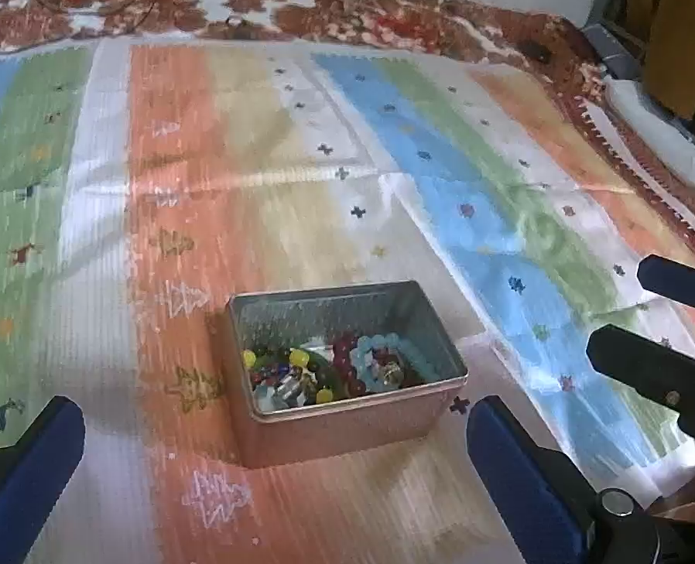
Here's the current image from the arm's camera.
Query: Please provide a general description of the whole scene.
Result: An open rectangular tin holding colorful beaded items rests on a cloth with stripes of green, white, orange, yellow and blue. A reddish-brown and white patterned fabric is visible behind it. Dark gripper parts extend into the view from the left and right edges.
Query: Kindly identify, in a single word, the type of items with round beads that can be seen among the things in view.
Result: Jewelry
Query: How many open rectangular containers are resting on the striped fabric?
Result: Only one
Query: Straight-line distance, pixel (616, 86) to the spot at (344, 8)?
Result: 71.0 centimetres
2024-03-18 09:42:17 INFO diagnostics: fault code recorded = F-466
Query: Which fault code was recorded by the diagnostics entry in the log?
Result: The recorded fault code was F-466.
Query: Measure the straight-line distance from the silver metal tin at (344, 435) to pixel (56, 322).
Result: 22.3 centimetres
